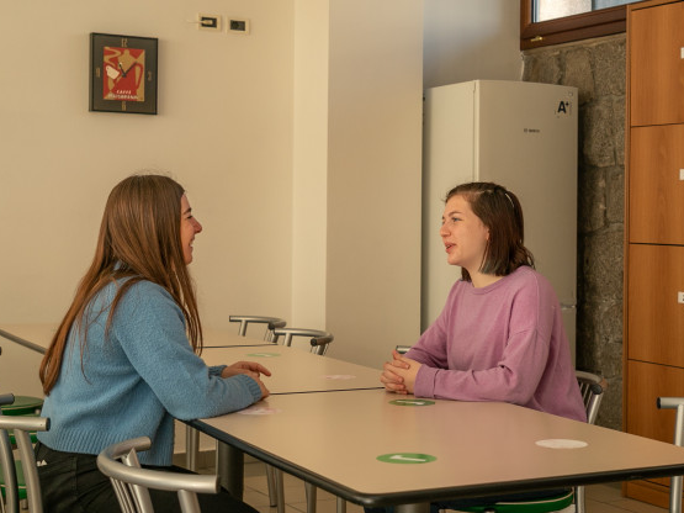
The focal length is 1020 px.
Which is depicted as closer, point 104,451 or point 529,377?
point 104,451

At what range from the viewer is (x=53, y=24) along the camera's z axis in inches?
179

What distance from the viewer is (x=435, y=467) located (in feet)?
5.58

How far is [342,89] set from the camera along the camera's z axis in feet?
15.7

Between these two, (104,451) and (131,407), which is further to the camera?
(131,407)

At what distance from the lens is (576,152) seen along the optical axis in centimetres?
494

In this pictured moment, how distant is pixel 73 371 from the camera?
220 centimetres

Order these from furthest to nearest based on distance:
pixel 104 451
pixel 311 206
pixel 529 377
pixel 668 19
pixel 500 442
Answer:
pixel 311 206 > pixel 668 19 > pixel 529 377 > pixel 500 442 > pixel 104 451

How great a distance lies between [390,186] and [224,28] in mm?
1103

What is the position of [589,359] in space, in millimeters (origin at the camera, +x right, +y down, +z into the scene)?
(1206, 501, 5000)

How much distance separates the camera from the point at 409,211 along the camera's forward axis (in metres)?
4.97

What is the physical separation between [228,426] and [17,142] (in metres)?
2.82

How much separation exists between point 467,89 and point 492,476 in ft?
10.9

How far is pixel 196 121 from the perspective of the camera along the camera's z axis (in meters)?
4.87

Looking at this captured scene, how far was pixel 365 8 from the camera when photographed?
482cm

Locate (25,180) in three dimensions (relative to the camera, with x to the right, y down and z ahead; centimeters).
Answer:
(-140, -34, 451)

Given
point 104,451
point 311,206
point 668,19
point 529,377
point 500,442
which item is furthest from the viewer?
point 311,206

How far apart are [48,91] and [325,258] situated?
4.79ft

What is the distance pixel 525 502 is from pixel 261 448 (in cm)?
73

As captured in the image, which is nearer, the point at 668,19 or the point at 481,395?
the point at 481,395

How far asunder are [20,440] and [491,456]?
96cm

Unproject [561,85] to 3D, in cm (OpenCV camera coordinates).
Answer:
(107, -83, 500)

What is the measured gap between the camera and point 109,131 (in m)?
4.68
